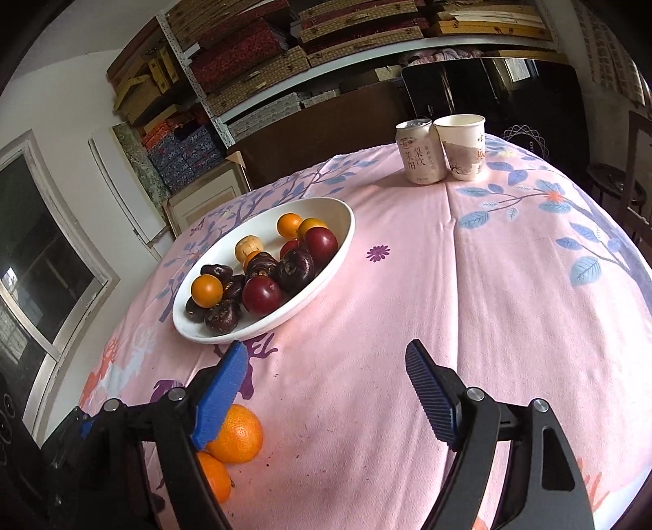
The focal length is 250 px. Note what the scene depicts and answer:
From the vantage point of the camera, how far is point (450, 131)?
0.248m

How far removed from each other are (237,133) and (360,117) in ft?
2.097

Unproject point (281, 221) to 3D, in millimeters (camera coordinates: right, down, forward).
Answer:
(-61, -75, 325)

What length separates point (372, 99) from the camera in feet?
2.878

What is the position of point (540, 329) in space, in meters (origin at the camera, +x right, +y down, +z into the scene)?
(0.147, 0.036, 0.125)

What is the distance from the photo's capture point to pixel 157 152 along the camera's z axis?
1.201m

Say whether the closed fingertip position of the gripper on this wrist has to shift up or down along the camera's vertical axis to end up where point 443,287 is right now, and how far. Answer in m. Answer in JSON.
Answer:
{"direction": "up", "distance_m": 0.029}

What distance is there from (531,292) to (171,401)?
0.740 feet

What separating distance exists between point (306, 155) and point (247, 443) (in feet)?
3.879

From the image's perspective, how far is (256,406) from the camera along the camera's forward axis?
0.594 feet

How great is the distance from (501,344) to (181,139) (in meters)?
1.723

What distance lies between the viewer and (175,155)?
1223 millimetres

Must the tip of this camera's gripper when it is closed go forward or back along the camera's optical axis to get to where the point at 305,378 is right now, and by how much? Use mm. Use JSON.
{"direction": "forward", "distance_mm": 58}

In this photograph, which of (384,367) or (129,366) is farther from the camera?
(129,366)

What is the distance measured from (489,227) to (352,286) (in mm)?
154

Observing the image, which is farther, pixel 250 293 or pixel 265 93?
pixel 265 93

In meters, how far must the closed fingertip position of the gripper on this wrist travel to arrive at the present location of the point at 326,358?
0.069

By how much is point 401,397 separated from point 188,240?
0.645 meters

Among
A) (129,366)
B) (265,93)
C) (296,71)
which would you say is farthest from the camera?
(265,93)

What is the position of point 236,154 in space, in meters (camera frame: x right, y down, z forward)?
(-0.459, -0.620, 1.091)

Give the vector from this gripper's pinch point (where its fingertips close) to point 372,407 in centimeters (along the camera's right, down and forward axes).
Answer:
(2.9, 4.9, 2.0)

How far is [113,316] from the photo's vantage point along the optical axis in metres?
0.960

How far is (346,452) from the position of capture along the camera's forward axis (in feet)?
0.430

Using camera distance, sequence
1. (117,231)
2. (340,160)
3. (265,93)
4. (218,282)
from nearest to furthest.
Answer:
(218,282), (340,160), (265,93), (117,231)

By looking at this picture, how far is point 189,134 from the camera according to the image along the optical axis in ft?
3.961

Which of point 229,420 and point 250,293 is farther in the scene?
point 250,293

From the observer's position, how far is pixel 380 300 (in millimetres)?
214
